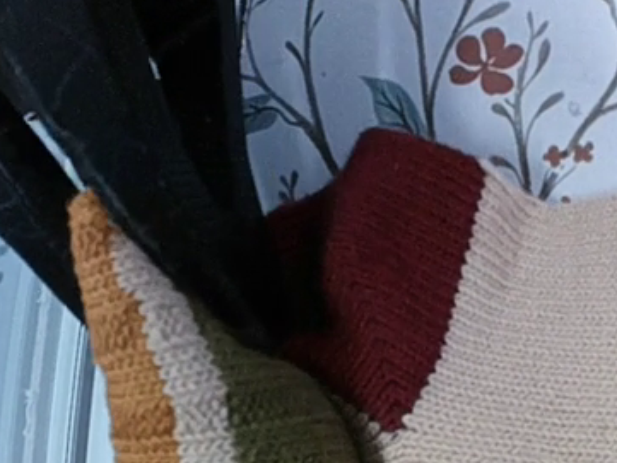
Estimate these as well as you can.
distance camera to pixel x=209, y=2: 10.2 cm.
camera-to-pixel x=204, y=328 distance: 7.6 cm.
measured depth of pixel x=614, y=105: 9.4 cm.
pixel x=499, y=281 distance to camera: 8.9 cm.
